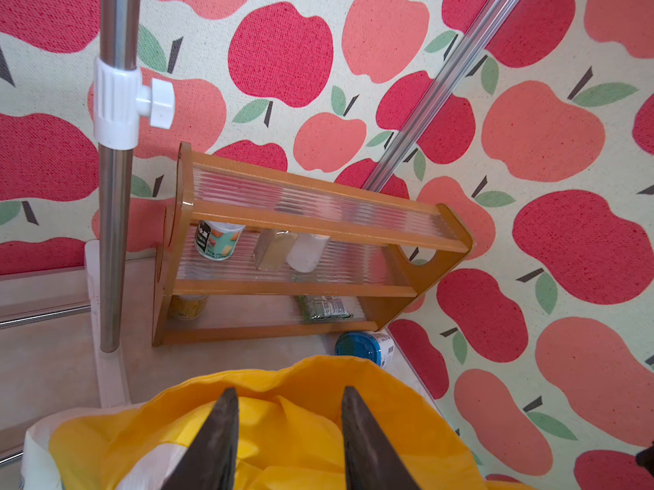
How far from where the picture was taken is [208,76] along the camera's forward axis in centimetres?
38.7

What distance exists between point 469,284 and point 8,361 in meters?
0.794

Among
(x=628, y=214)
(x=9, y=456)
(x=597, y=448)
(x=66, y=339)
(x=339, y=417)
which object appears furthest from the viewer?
(x=597, y=448)

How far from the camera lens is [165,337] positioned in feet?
1.452

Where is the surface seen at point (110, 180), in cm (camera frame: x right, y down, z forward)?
(-16.5, -4.6, 20.1)

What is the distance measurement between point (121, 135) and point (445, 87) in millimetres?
649

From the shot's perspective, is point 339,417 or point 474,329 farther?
point 474,329

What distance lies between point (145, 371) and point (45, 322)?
16.0cm

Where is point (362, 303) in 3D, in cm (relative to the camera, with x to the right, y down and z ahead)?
(7.8, 13.1, 72.7)

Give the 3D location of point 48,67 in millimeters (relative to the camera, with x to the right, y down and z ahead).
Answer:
(-307, -183, 278)

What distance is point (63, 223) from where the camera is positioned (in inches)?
16.11

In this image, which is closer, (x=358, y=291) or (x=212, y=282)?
(x=212, y=282)

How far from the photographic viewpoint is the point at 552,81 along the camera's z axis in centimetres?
54.2

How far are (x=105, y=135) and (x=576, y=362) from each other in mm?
725

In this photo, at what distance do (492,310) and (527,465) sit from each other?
0.894 feet

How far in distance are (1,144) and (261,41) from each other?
0.348 m

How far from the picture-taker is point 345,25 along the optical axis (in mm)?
456

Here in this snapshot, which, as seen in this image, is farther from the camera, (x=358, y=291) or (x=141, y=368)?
(x=358, y=291)

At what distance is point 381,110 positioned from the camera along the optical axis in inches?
25.00

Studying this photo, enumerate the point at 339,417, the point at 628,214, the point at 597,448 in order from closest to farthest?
1. the point at 339,417
2. the point at 628,214
3. the point at 597,448

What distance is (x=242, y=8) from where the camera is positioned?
1.164 ft

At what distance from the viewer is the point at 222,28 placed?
0.356m

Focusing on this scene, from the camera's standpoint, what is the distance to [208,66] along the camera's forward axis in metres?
0.377
